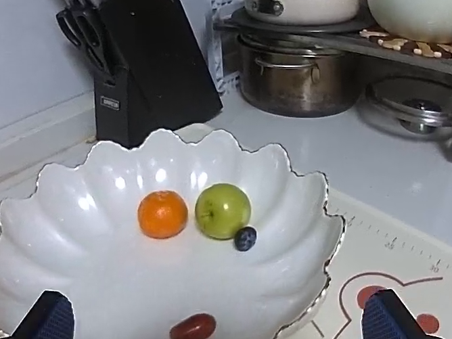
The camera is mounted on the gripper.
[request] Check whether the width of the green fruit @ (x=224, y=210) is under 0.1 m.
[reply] yes
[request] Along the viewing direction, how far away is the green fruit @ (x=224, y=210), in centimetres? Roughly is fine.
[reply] 35 cm
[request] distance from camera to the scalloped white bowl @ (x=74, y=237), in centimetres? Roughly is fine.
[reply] 38 cm
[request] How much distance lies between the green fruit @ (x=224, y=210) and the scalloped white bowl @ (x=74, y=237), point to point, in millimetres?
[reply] 146 mm
